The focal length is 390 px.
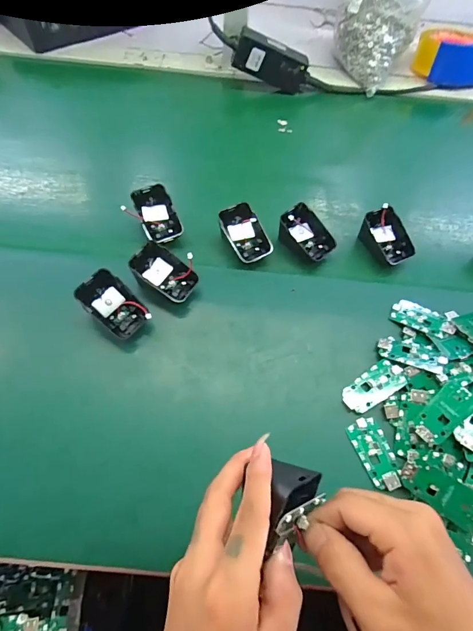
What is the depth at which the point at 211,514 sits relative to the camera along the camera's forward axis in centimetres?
22.3

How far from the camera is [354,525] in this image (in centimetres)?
22.4

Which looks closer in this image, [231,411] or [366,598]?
[366,598]

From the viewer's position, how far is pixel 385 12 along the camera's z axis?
2.042ft

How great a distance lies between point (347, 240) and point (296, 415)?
0.24 meters

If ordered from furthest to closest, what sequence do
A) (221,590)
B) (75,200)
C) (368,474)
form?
1. (75,200)
2. (368,474)
3. (221,590)

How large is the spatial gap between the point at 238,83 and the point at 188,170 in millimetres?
175

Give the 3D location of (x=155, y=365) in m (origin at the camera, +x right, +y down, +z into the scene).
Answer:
(-0.081, 0.050, 0.386)

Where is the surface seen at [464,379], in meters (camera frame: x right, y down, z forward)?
(0.219, 0.061, 0.372)

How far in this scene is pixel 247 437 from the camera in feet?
1.17

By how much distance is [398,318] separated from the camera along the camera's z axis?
424 millimetres

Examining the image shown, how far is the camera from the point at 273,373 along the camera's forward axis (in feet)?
1.27

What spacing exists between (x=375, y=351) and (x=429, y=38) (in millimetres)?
594

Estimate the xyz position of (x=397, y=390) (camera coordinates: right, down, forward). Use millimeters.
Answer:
(159, 74, 382)

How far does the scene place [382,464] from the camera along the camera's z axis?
1.167 feet

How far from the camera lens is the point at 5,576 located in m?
0.39

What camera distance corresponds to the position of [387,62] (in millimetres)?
639

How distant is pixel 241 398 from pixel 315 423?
0.245ft

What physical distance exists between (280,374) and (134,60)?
0.61 m

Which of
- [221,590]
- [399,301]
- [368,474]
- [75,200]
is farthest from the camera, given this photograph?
[75,200]

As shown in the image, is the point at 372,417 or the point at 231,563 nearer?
the point at 231,563

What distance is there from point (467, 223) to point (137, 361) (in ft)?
1.50

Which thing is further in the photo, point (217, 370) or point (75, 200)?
point (75, 200)
